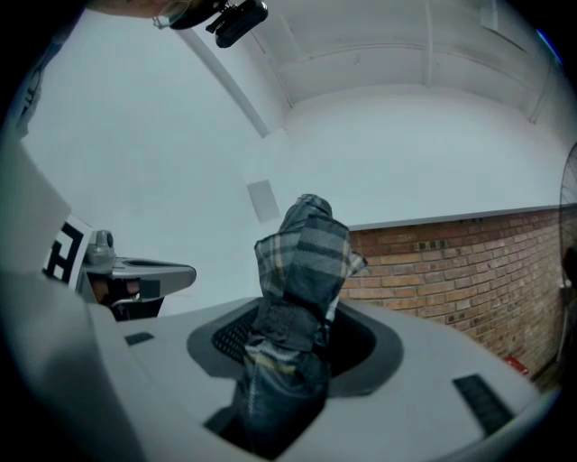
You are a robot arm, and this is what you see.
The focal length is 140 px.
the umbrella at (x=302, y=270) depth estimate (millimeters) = 79
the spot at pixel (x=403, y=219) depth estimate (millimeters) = 546
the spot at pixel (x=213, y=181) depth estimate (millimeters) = 530
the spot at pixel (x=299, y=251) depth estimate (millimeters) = 82
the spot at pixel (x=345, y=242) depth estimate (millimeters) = 83
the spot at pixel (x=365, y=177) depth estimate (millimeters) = 692
